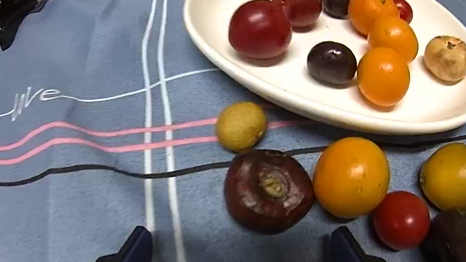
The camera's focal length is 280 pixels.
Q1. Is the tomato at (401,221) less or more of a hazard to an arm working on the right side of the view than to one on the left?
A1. more

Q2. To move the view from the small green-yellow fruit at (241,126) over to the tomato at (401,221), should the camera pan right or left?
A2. right

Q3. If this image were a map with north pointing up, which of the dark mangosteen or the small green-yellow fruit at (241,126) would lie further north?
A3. the small green-yellow fruit

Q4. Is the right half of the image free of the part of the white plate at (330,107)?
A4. no

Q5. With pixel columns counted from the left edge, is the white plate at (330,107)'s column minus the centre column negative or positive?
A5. positive

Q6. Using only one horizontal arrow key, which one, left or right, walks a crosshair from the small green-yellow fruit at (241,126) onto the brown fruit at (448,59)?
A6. right

